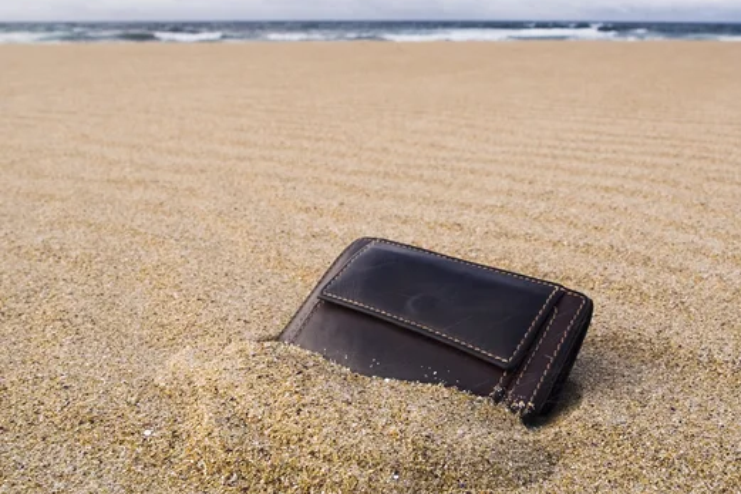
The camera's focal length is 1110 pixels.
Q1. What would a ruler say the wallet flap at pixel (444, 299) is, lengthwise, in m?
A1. 0.088 m.

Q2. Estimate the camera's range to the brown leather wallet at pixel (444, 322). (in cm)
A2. 45.5 cm.

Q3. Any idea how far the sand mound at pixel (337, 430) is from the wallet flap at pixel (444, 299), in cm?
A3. 7.9 cm.

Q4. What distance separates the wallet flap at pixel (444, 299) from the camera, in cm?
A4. 46.4 cm.

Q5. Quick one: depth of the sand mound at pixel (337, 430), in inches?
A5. 16.2 in.

